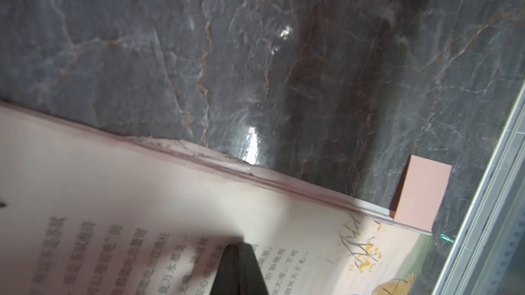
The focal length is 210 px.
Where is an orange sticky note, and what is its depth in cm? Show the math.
Position in the image: (426, 179)
Opposite edges: (409, 225), (431, 159)
Size in pixels = sqrt((431 - 409)**2 + (225 - 159)**2) = 70 px
Physical size ~ 4.5 cm
Distance = focal length * physical size / size in pixels = 210 * 4.5 / 70 = 13.5 cm
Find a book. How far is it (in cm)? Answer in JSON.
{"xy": [87, 222], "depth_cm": 7.3}
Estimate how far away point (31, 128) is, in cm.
6.2
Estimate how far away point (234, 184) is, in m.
0.089
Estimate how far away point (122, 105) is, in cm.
7.1
